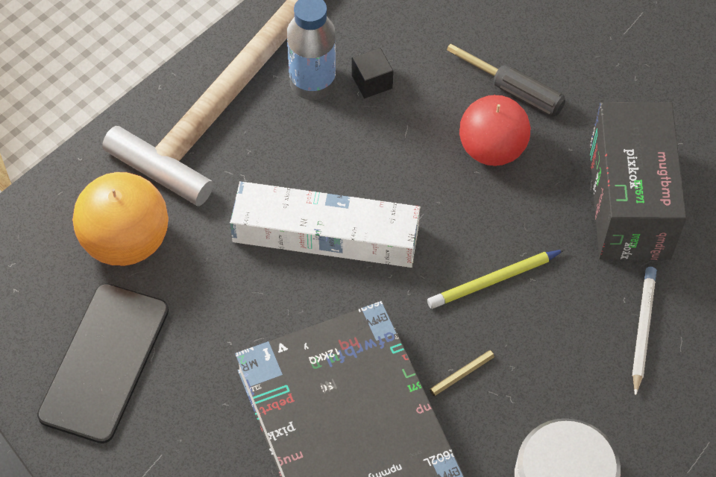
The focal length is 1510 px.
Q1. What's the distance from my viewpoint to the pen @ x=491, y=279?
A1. About 1.4m.

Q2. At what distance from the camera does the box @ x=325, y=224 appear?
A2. About 1.4m.

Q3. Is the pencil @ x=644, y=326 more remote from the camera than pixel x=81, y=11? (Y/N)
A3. N.

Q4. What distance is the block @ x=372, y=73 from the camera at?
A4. About 1.4m.

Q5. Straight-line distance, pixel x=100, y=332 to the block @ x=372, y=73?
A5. About 0.4m.

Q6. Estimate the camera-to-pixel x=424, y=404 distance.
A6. About 1.3m.

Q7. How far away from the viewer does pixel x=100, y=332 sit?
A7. About 1.3m.

